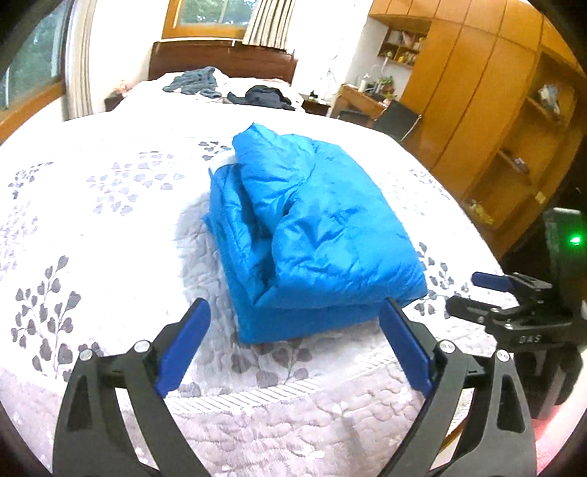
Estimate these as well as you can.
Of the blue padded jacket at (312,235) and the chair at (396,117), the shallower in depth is the blue padded jacket.
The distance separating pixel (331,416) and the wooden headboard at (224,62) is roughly 297 centimetres.
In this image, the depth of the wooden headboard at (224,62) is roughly 190 centimetres.
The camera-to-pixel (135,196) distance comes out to 29 centimetres.
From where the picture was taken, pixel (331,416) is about 18 centimetres away.
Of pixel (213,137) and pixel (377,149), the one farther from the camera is pixel (377,149).
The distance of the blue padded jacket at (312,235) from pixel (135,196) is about 30 centimetres.
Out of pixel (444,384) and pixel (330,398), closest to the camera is pixel (444,384).
